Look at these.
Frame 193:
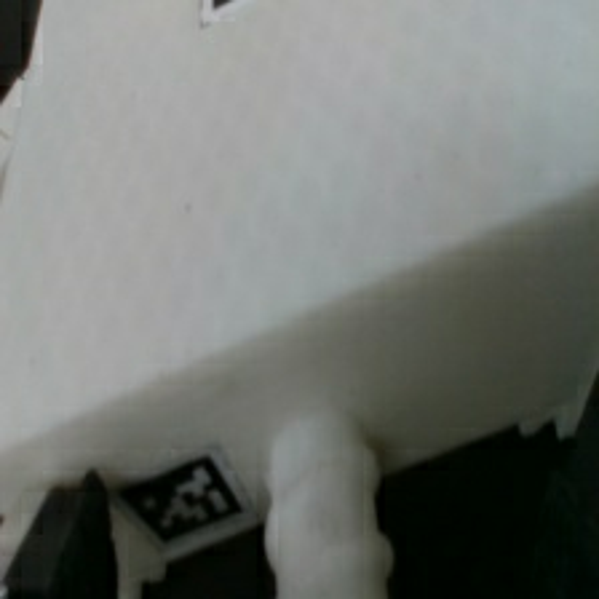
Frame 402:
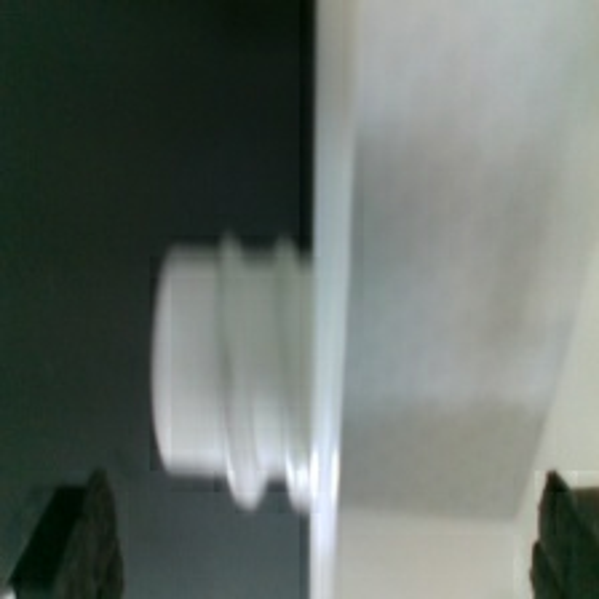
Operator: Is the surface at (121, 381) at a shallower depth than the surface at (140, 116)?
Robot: Nope.
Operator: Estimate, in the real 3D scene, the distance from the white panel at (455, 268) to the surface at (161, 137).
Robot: About 7.1 centimeters.
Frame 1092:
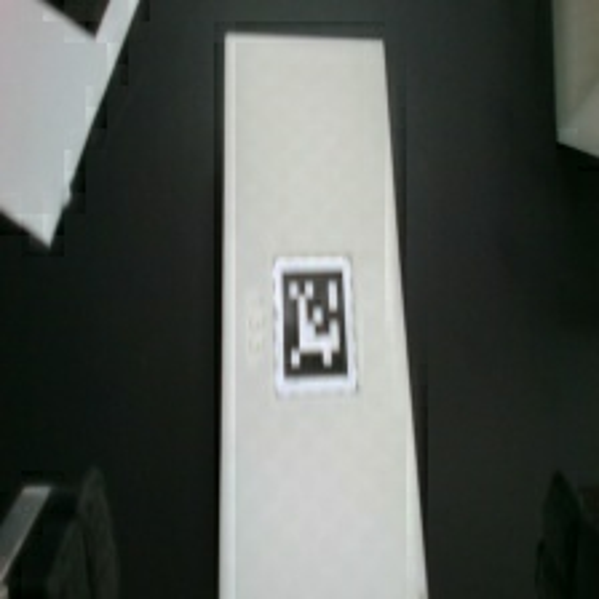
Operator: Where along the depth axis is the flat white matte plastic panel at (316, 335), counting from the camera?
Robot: About 13.1 centimeters.
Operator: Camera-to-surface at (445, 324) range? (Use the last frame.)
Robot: About 16.7 centimeters.
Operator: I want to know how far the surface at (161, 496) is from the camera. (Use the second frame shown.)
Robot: About 14.1 centimeters.
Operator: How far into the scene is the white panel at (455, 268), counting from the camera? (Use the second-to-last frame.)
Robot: About 10.3 centimeters.
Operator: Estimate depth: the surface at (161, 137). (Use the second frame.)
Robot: About 9.5 centimeters.
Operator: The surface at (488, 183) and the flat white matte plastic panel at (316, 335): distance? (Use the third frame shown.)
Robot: About 9.7 centimeters.
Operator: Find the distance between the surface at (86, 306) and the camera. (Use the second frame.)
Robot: About 11.3 centimeters.
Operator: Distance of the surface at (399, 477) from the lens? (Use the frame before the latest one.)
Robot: About 13.1 centimeters.
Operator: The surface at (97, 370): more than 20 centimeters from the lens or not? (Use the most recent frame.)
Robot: Nope.
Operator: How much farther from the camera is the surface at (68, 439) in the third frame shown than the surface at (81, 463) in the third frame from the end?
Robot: 7.4 centimeters.
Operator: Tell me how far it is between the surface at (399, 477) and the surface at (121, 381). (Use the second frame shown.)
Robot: About 8.5 centimeters.
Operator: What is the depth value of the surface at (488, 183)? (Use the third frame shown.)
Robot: About 18.2 centimeters.
